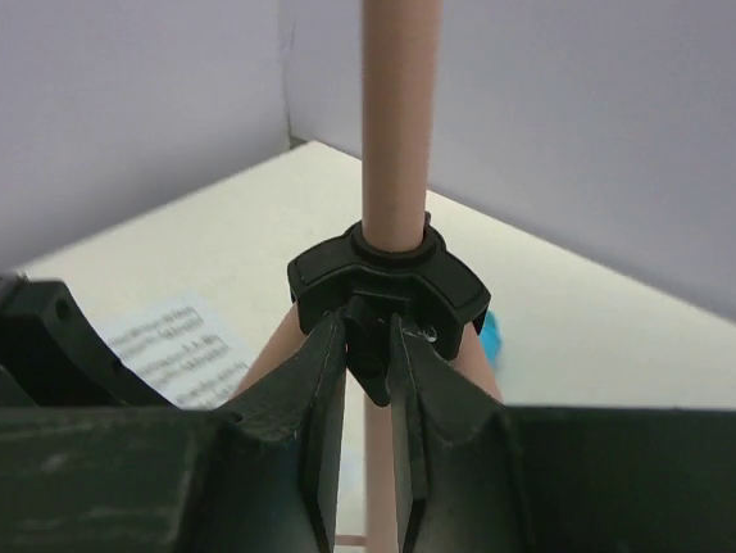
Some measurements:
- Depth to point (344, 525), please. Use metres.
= 0.36
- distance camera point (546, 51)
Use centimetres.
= 52
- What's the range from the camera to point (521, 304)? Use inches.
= 21
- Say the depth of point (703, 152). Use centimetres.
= 47
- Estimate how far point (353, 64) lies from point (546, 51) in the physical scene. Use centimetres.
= 29
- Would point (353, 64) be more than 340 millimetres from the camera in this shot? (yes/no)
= Yes
